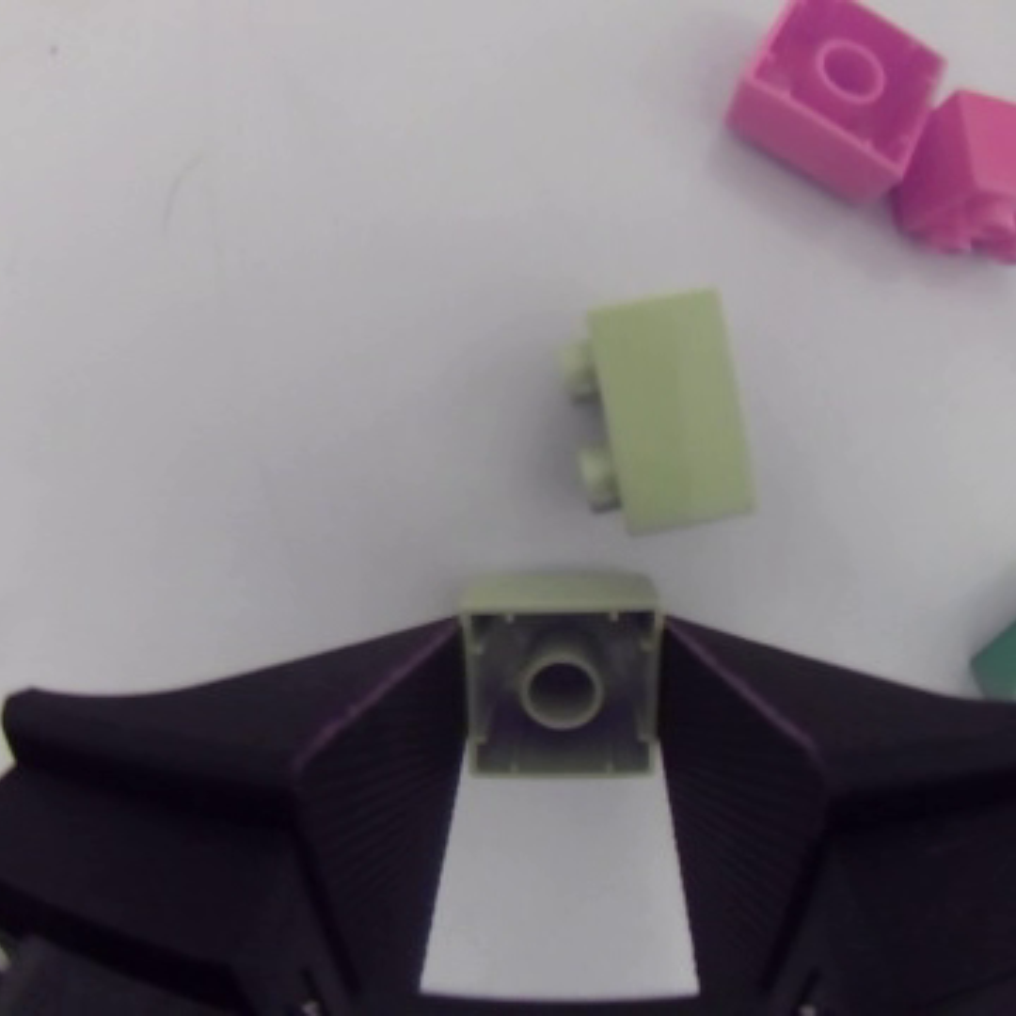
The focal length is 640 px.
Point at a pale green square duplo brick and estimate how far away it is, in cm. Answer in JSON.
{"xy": [653, 357], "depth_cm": 8.4}
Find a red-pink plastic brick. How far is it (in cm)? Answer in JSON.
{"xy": [833, 97], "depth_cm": 9.0}
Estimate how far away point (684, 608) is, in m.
0.12
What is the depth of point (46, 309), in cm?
12.2
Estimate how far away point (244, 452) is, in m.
0.12
